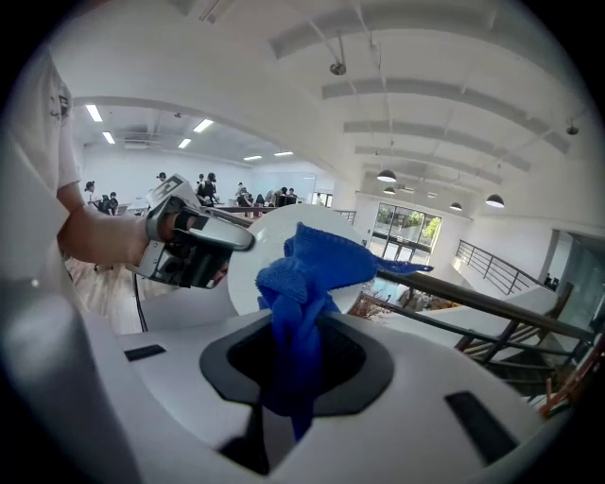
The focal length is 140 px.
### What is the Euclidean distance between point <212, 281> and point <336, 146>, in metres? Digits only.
4.762

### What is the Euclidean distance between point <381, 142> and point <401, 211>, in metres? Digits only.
3.787

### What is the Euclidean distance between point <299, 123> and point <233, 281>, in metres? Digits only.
3.204

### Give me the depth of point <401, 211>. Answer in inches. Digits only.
242.5

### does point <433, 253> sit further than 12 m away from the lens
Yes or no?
no

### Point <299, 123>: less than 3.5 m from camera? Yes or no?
yes

